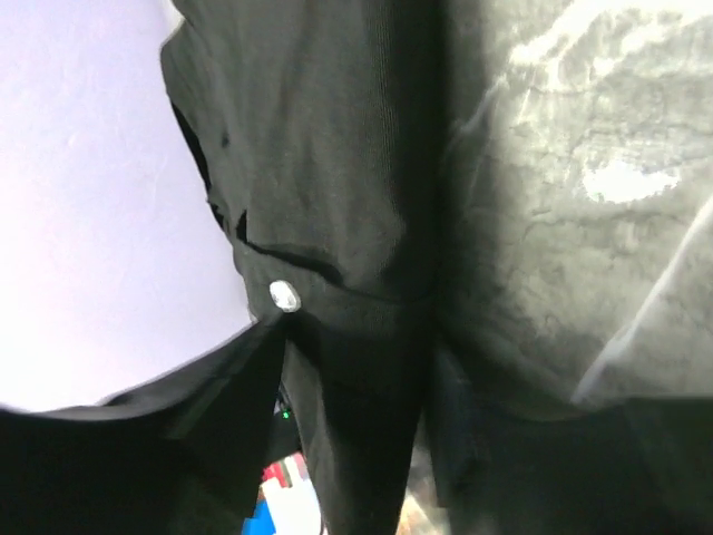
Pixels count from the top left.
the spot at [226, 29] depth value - 16.2 cm
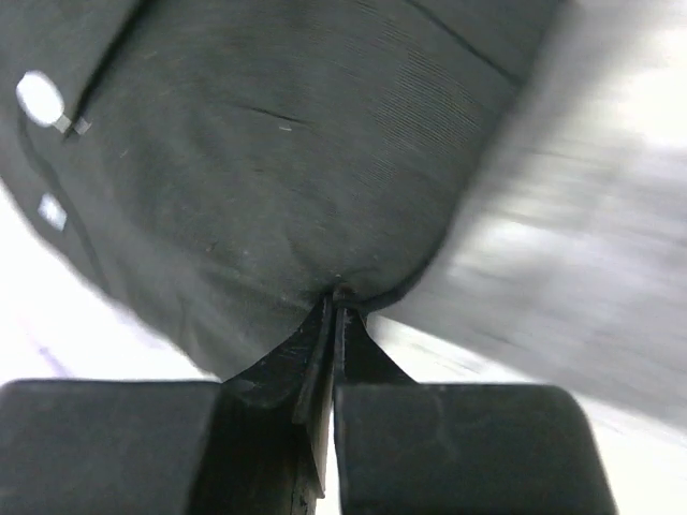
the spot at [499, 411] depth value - 3.2 cm
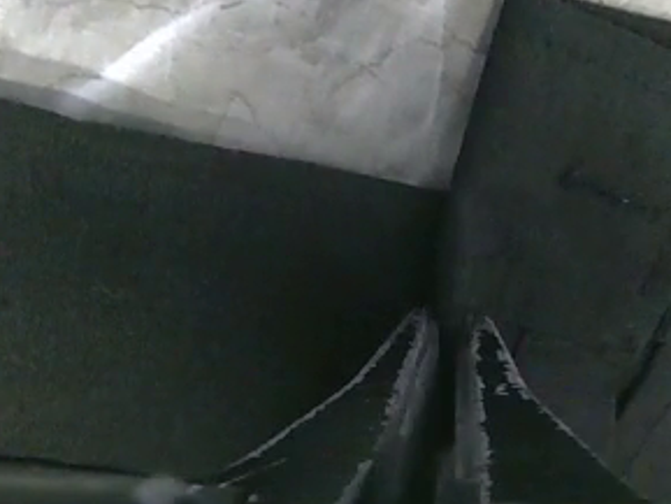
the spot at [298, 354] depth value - 15.0 cm
